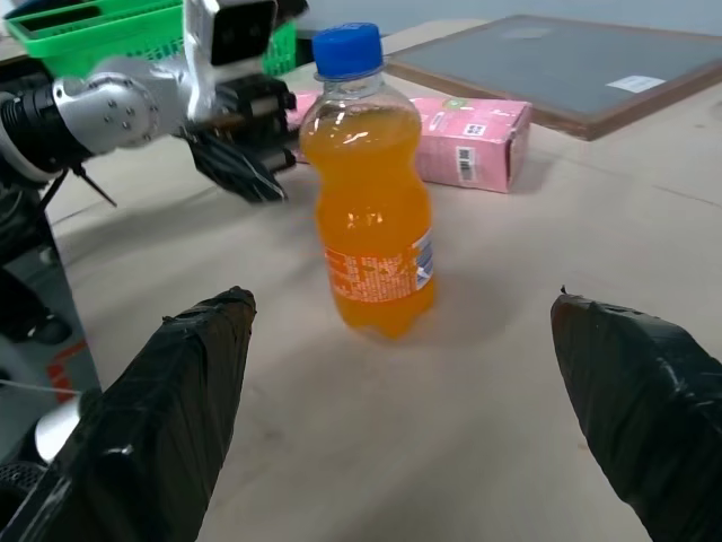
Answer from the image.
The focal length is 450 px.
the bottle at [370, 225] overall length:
6.0 inches
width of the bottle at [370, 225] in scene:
1.9 inches
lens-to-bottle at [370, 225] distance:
8.3 inches
